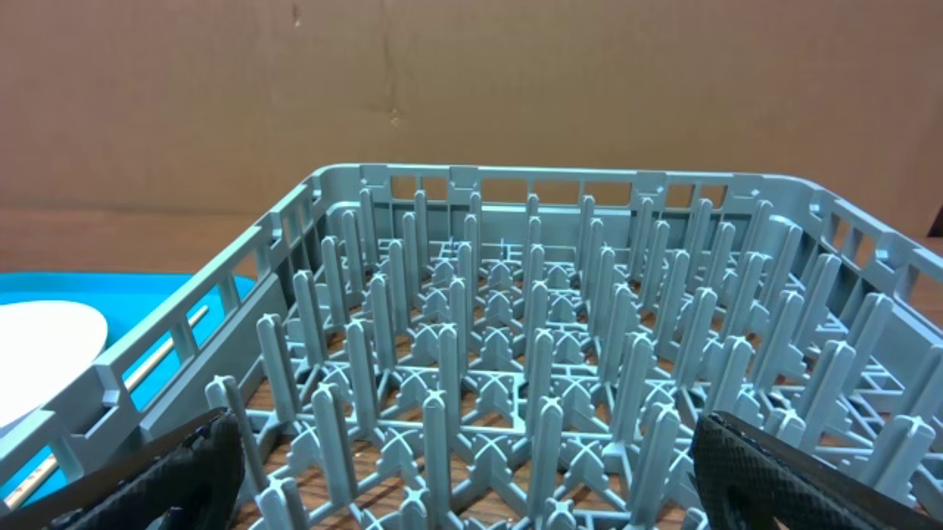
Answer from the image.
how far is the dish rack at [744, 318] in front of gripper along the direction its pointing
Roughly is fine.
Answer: 25 cm
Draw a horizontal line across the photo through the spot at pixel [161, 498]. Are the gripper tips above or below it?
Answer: above
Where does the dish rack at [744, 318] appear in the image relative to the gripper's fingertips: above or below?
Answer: above
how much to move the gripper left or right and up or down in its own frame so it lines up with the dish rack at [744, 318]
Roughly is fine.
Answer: right: 22 cm and down: 12 cm
